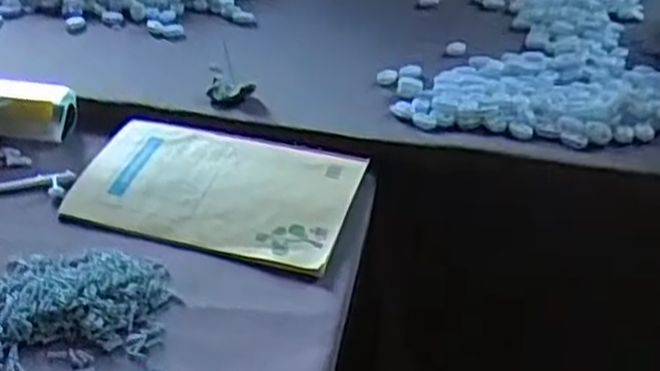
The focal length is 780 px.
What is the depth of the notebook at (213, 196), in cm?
60.3
